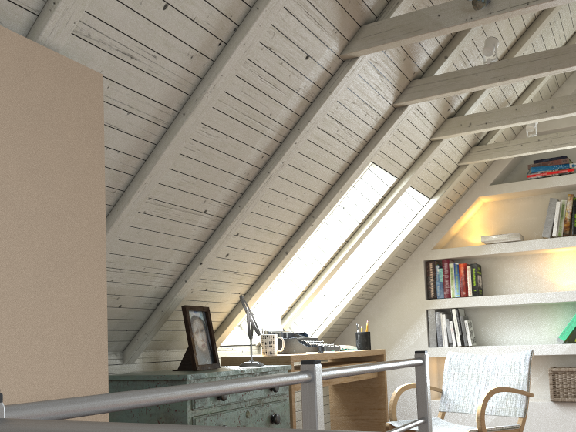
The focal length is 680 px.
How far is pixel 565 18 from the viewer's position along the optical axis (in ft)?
12.2

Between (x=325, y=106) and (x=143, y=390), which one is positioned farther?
(x=325, y=106)

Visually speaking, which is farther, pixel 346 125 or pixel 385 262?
pixel 385 262

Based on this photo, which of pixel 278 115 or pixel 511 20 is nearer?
pixel 278 115

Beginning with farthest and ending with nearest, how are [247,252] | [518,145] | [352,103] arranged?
[518,145], [247,252], [352,103]

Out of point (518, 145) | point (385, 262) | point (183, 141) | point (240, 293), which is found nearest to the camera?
point (183, 141)

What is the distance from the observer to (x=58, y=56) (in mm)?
1579

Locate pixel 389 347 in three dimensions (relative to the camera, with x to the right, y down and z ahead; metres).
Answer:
(0.70, 0.91, 4.65)

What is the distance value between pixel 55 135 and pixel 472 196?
349 centimetres

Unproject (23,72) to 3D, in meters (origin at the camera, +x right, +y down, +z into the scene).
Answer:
(-0.57, -0.31, 1.48)

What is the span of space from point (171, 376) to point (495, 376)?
1.88m

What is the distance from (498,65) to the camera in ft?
9.38

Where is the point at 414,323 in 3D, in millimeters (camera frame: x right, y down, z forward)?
(854, 732, 4594)

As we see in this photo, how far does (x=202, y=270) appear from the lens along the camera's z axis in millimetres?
2754

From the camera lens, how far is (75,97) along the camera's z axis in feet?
5.28

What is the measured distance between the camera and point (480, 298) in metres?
4.44

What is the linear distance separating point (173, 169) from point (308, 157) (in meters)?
0.74

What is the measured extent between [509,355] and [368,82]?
1614mm

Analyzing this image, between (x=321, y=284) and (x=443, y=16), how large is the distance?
70.7 inches

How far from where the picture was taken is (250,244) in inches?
117

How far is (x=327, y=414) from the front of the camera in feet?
15.2

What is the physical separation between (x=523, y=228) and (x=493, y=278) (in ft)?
1.24

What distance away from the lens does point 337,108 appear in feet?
8.98
